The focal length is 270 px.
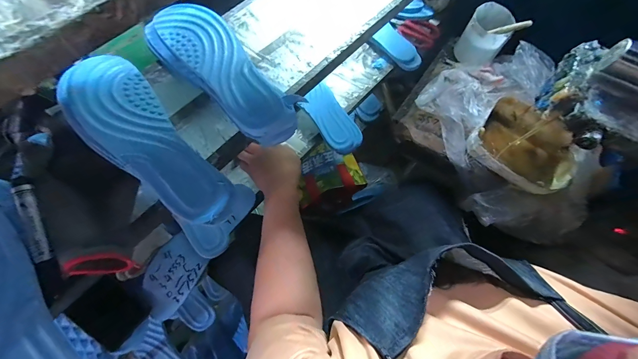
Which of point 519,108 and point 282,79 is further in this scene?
point 519,108

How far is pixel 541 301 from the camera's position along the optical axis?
226 mm

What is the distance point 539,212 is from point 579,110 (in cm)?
22.8

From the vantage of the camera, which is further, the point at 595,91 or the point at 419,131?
the point at 419,131

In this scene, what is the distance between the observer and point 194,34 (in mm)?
371

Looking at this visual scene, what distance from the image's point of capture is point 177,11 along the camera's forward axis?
38.5cm

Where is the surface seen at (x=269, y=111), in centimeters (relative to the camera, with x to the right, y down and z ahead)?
(-5.8, -8.0, 31.7)

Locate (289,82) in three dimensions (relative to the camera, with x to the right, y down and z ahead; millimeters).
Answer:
(-42, -138, 385)

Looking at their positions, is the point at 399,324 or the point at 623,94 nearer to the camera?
the point at 399,324

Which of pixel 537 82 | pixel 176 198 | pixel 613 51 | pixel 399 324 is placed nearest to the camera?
pixel 399 324

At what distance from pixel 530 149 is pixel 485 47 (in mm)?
233

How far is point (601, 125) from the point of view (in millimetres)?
339

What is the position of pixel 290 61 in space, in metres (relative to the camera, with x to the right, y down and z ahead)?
(-0.043, -0.177, 0.406)

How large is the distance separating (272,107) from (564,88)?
1.235ft

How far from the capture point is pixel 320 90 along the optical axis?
1.889 feet

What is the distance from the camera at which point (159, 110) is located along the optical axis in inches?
12.89

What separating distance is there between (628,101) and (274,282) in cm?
52.5

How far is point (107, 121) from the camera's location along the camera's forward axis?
0.983 ft

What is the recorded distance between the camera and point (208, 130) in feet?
1.161

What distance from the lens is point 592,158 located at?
456 millimetres

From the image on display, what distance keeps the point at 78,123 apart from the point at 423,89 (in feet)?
1.765

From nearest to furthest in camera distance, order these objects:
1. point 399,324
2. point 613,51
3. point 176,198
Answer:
point 399,324 < point 176,198 < point 613,51

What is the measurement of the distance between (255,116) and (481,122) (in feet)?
1.369
